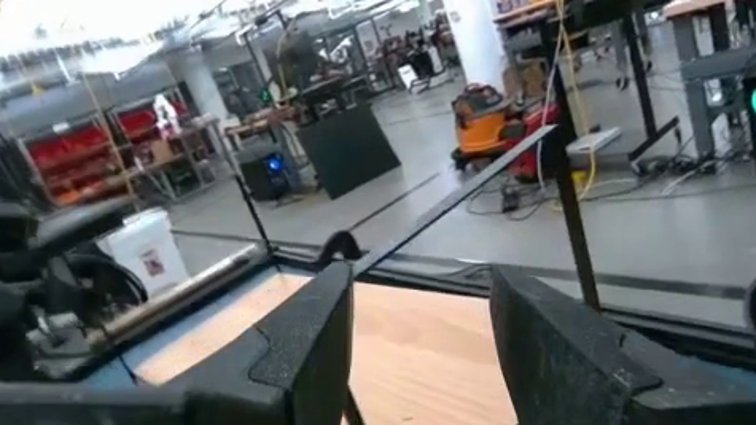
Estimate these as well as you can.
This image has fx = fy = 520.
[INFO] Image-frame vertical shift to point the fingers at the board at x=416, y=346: down
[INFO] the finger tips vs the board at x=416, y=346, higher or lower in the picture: higher
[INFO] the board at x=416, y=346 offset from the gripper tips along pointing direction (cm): 23.6
